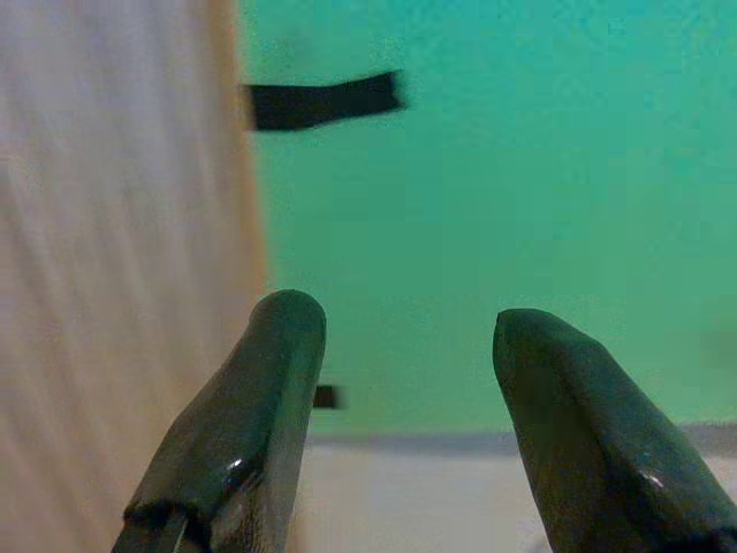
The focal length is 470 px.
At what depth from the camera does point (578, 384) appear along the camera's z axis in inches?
2.65

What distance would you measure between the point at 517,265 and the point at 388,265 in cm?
6.0

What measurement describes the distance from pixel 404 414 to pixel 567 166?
150mm

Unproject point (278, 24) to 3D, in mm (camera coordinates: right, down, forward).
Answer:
(-34, -92, 168)

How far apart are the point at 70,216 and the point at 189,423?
38.0cm

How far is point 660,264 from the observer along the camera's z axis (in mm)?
218

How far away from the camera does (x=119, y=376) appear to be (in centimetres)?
44.5

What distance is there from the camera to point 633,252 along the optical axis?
215mm

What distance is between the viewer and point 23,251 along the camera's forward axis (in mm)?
379

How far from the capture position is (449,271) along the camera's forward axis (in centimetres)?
21.6

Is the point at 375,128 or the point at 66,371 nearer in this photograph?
the point at 375,128

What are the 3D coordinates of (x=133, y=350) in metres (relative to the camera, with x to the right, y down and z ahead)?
(-0.222, 0.068, 0.433)

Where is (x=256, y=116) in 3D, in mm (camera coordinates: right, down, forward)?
(-45, -63, 182)

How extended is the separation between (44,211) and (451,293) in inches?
13.12

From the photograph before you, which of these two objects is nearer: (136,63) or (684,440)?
(684,440)

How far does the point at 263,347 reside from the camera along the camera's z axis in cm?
7.3

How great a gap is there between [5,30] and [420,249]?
1.034 feet

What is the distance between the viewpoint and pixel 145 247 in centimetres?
38.4

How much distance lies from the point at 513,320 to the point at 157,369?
42.9cm

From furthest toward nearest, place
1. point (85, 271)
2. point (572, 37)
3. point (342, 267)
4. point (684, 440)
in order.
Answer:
point (85, 271), point (342, 267), point (572, 37), point (684, 440)

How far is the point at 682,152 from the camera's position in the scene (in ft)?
0.64

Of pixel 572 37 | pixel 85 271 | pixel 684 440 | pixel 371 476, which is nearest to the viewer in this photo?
pixel 684 440
